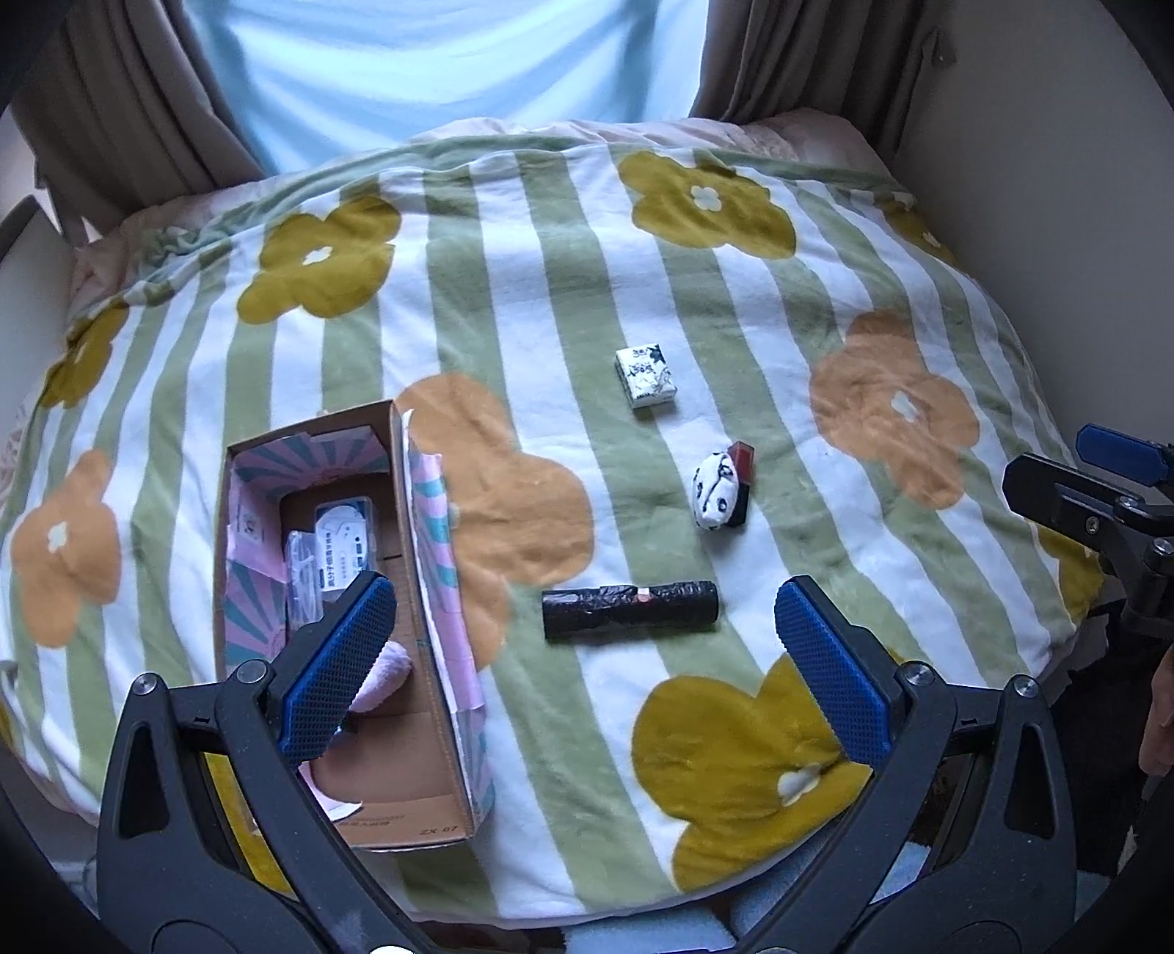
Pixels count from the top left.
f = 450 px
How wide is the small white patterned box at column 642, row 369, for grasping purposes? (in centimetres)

roughly 4.9 centimetres

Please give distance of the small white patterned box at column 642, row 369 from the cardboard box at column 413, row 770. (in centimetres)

roughly 42.7 centimetres

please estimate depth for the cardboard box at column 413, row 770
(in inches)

Depth: 10.6 inches.

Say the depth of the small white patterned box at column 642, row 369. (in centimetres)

45.4 centimetres or so.

